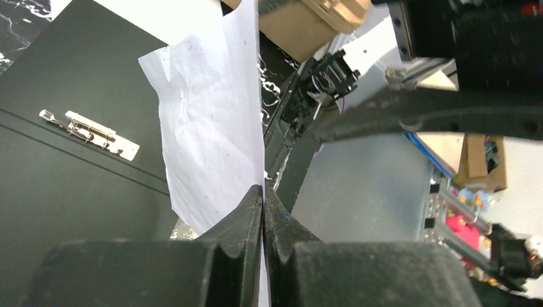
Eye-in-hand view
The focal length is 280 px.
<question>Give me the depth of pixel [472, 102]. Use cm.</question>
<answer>about 14.9 cm</answer>
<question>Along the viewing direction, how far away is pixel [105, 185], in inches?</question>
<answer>about 16.1 in</answer>
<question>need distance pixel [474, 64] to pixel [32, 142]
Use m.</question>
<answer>about 0.499 m</answer>
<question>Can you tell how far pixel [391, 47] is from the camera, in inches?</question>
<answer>about 18.6 in</answer>
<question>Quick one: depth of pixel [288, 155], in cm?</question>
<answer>about 58.1 cm</answer>
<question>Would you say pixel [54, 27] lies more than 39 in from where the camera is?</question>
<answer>no</answer>
